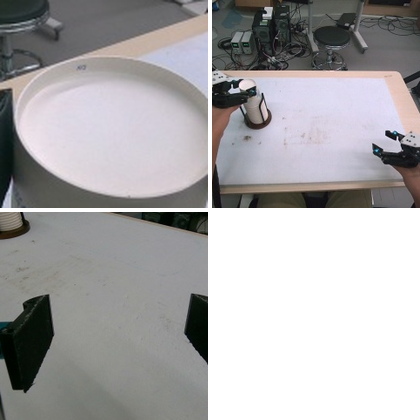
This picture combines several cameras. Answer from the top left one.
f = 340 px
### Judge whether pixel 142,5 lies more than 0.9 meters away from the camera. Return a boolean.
true

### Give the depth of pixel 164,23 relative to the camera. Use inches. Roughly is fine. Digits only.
80

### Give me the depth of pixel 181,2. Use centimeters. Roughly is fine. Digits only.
222

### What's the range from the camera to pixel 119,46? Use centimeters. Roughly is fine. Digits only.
55

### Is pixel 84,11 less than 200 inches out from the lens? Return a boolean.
true

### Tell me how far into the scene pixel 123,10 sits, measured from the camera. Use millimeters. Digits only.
2133

